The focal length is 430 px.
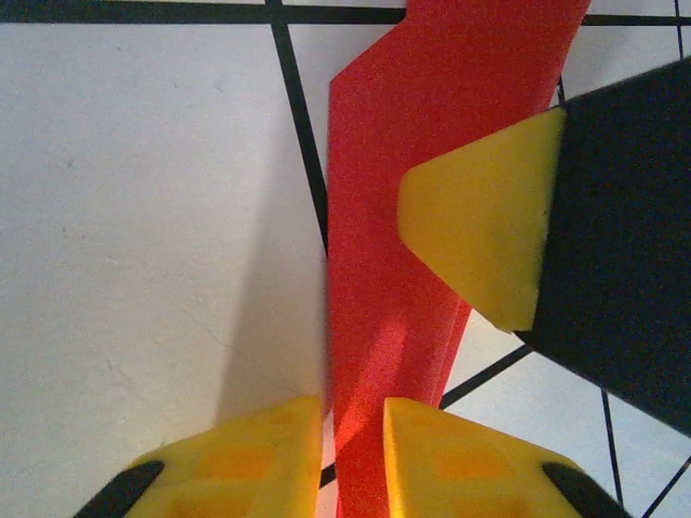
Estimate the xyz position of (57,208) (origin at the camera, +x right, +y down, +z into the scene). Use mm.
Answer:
(-47, -9, 69)

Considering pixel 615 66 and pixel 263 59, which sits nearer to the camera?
pixel 263 59

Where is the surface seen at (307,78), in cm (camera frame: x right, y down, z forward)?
(-0.8, -4.0, 9.3)

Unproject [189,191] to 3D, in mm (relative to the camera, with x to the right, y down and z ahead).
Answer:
(-29, -13, 80)

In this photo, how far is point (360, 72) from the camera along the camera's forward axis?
0.098 meters

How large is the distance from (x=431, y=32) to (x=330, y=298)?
0.235 feet

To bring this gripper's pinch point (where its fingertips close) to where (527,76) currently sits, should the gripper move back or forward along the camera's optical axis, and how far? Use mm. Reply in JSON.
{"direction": "forward", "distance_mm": 29}

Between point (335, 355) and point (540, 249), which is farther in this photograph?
point (335, 355)

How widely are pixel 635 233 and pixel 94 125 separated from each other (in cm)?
8.5

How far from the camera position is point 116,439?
74mm

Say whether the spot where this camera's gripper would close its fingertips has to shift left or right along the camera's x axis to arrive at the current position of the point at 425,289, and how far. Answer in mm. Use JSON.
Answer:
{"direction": "right", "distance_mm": 19}

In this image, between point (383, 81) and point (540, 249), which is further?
point (383, 81)

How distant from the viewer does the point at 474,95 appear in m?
0.113

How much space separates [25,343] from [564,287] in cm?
8.4

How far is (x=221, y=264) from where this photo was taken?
3.29 inches

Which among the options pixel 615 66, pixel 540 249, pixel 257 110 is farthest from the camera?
pixel 615 66

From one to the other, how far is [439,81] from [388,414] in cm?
8.1

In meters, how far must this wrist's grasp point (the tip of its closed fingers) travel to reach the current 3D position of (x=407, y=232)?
0.043

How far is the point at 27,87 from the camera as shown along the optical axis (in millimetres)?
67

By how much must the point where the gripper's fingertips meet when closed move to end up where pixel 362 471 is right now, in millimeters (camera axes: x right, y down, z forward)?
(3, 14, 4)

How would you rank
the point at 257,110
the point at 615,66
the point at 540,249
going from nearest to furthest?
1. the point at 540,249
2. the point at 257,110
3. the point at 615,66

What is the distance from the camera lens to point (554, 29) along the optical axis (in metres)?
0.125

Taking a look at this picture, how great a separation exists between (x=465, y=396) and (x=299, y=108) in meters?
0.089

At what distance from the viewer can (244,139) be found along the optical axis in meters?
0.086

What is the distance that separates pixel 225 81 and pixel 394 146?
40 mm

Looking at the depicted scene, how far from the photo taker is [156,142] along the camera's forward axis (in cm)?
7.7

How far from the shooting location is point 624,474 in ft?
0.558
